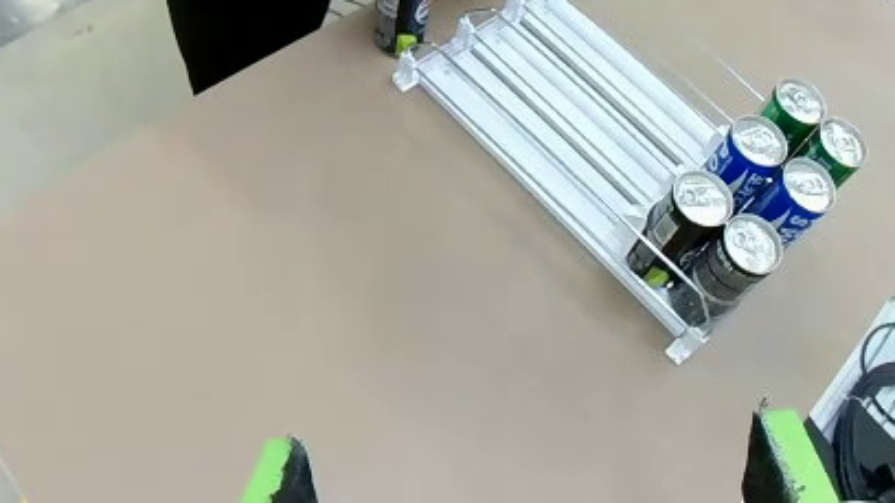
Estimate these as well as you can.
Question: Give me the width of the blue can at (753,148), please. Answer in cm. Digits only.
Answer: 6

